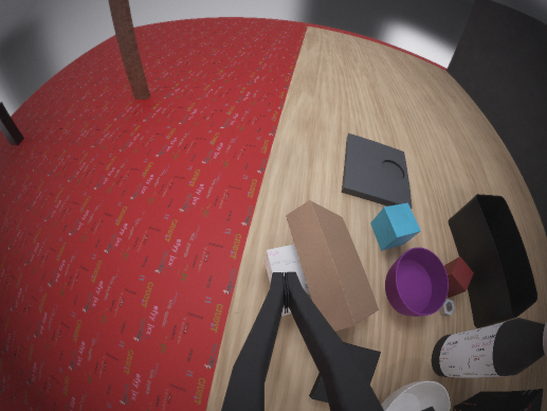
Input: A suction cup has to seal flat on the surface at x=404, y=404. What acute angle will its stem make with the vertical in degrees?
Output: 0 degrees
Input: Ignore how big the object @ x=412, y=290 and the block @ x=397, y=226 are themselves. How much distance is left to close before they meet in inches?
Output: 0.6 in
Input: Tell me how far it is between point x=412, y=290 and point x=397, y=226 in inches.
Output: 3.2 in
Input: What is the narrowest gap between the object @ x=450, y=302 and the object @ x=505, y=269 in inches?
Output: 1.9 in
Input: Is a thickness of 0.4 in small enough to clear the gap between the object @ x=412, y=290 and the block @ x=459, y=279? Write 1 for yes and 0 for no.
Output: 0
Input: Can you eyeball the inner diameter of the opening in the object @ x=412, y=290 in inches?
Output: 3.0 in
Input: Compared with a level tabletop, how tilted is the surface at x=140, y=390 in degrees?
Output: 0 degrees
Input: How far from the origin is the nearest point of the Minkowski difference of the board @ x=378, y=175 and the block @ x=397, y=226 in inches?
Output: 0.7 in
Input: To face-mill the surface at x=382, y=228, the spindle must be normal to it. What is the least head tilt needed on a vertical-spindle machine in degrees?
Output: 90 degrees
